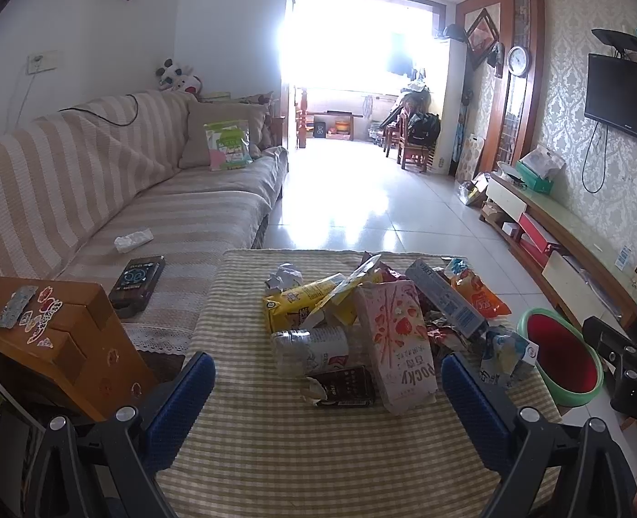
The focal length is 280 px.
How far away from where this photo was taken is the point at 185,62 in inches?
59.83

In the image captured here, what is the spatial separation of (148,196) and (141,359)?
38.64 inches

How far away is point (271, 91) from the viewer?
162.0 centimetres

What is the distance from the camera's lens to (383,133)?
3.547 metres

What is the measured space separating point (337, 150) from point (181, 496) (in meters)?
3.803

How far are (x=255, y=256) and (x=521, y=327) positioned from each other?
0.553m

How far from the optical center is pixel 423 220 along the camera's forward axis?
6.071 ft

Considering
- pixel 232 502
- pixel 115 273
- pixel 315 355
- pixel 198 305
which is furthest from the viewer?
pixel 115 273

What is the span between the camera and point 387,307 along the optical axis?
33.9 cm

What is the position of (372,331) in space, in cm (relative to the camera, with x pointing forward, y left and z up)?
(32.1, -6.4, -8.5)

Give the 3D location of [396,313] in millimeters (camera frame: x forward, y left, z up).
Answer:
(330, -95, -66)

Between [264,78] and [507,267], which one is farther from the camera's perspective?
[264,78]

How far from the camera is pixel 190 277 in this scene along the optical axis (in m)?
0.586

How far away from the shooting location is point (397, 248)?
151.4 cm

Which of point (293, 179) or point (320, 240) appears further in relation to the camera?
point (293, 179)

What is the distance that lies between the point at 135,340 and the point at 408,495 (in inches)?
19.48

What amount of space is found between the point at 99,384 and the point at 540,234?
70.75 inches

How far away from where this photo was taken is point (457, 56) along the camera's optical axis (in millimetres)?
2204

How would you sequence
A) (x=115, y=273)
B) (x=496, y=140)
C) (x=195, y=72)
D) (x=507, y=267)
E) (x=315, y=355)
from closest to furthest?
(x=315, y=355) < (x=115, y=273) < (x=507, y=267) < (x=195, y=72) < (x=496, y=140)

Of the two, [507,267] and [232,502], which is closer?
[232,502]

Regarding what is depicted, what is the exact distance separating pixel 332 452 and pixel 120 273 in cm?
64.5

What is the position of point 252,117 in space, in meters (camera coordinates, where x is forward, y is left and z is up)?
(1.471, 0.388, 0.832)

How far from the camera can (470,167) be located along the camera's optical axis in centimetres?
257.6
